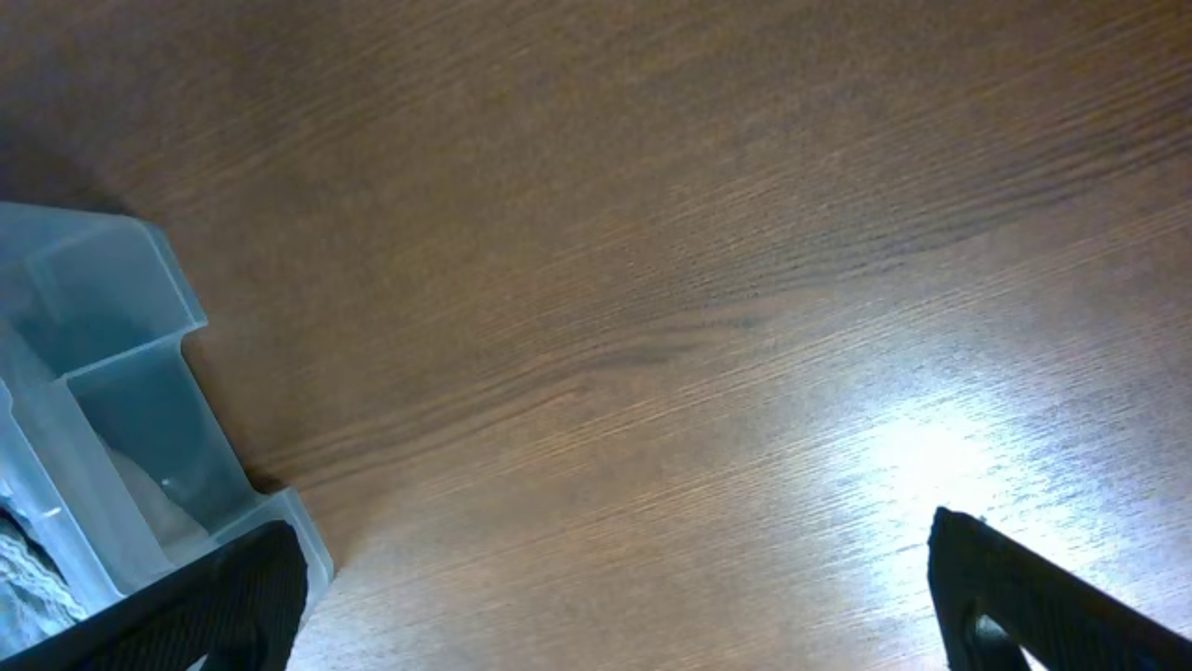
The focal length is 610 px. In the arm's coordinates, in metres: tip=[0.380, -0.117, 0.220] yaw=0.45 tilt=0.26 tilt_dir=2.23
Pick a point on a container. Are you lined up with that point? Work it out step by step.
Container: at (125, 485)
Where the gripper would land: (616, 324)
Error right in the image ≈ -0.194 m
Error up in the image ≈ -0.053 m
Image right, in the arm's axes = (cos(yaw), sin(yaw)) = (cos(0.45), sin(0.45)) = (0.900, 0.435)
Image up, in the arm's axes = (-sin(yaw), cos(yaw)) = (-0.435, 0.900)
Move = error right * image right + error up * image up = -0.194 * (0.900, 0.435) + (-0.053) * (-0.435, 0.900) = (-0.152, -0.132) m
New position = tip + move = (0.380, -0.117) + (-0.152, -0.132) = (0.228, -0.249) m
Distance to move = sqrt((-0.152)^2 + (-0.132)^2) = 0.201 m
Lined up (within 0.02 m)? 0.201 >= 0.02, so no
